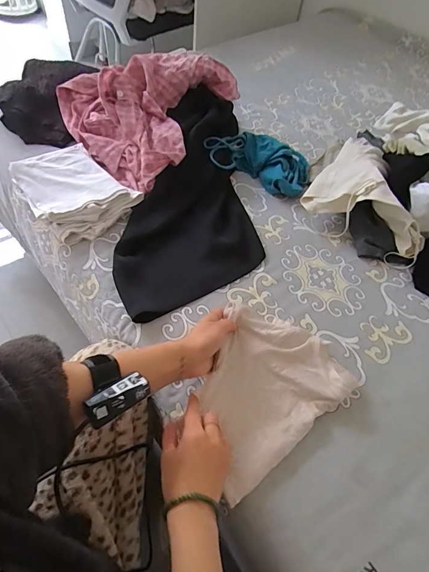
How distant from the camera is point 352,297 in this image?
2.267 ft

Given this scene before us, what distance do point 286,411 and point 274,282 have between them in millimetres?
246

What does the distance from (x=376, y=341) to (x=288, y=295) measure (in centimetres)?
17.2

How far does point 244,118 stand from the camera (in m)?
1.030

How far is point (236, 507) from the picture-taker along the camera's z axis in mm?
475

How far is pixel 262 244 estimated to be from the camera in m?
0.743

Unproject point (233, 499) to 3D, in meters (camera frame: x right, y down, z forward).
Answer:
(0.025, 0.274, 0.466)

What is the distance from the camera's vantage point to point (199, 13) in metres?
1.479

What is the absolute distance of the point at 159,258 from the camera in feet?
2.248

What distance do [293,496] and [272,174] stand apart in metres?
0.675

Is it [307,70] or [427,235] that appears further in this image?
[307,70]

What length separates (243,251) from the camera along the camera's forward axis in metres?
0.720

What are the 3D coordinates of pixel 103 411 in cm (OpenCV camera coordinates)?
(-11.8, 13.4, 38.6)

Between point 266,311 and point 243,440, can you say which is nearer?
point 243,440

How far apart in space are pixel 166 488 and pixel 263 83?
1158 mm

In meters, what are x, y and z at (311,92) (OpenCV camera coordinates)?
(0.308, -0.610, 1.145)

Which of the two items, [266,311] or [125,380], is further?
[266,311]

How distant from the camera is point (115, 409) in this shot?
1.289 ft

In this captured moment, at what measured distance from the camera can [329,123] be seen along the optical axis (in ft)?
3.450

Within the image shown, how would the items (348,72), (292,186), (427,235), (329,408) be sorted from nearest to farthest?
(329,408), (427,235), (292,186), (348,72)

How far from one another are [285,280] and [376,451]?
319mm

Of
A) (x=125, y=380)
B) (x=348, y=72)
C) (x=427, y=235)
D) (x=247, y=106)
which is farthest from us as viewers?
(x=348, y=72)

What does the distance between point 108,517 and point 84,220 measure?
0.499 metres
